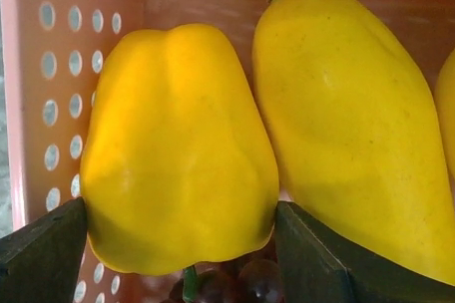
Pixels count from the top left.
If the long yellow fruit at x=341, y=88 were packed so it is in the same image column as the yellow bell pepper at x=177, y=172, would that mean pushing it right? Format: JSON

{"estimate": "no"}

Suppose the long yellow fruit at x=341, y=88 gets towed away from the yellow bell pepper at x=177, y=172. Which side of the long yellow fruit at x=341, y=88 is at the back, left or right? Format: JSON

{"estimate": "left"}

Working up from the photo's lower edge, would the yellow bell pepper at x=177, y=172 be met later than the long yellow fruit at x=341, y=88? Format: JSON

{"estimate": "no"}

